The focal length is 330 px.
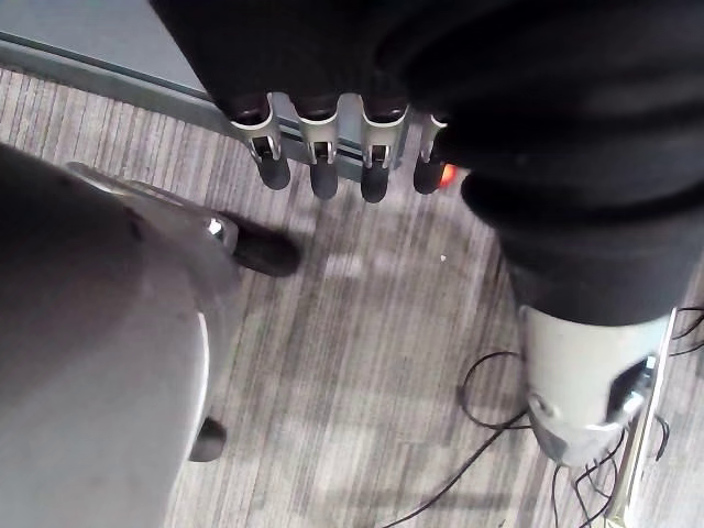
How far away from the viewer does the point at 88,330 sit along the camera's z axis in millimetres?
119

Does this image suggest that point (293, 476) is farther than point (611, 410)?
Yes

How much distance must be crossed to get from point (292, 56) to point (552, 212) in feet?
0.20

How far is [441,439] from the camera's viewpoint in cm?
63.9

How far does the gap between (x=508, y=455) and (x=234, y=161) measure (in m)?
0.75

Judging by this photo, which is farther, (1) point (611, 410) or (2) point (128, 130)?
(2) point (128, 130)

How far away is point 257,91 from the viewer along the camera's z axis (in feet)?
0.28

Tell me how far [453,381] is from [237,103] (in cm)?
62.9

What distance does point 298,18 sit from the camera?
6.1 cm

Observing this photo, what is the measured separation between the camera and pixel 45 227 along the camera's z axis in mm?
110

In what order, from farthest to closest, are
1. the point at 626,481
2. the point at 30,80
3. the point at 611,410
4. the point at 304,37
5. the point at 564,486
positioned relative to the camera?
the point at 564,486, the point at 626,481, the point at 30,80, the point at 611,410, the point at 304,37

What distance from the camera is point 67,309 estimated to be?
0.11 meters

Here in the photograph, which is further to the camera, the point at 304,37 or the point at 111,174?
the point at 111,174

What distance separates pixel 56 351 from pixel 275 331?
463 millimetres

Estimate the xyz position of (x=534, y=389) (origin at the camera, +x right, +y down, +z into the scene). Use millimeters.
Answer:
(54, 36, 105)

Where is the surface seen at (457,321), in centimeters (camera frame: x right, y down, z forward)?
(17.6, 8.9, 62.8)

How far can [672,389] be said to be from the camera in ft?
2.54

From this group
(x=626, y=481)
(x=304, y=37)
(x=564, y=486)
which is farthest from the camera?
(x=564, y=486)

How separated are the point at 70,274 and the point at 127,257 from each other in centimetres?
3.5

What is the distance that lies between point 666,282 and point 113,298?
0.17 metres

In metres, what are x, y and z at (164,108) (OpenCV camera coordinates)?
(-0.280, -0.234, 0.473)

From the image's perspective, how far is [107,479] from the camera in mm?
132

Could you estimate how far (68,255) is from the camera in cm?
11.6
